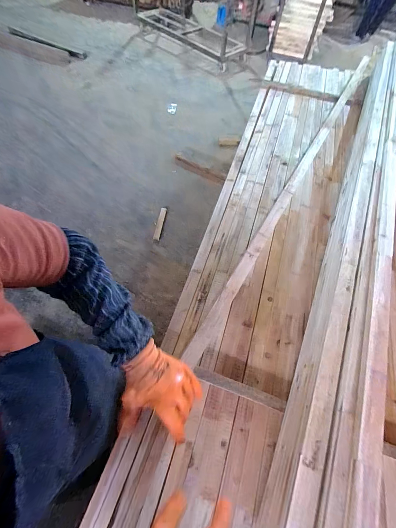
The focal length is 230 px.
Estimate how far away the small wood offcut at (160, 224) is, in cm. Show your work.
Edges: (164, 207), (155, 242)
True span ≈ 25.9 cm
Apparent span = √((164 - 155)² + (242 - 207)²) = 36 px
Depth = focal length · true span / apparent span = 230 · 25.9 / 36 = 165.5 cm
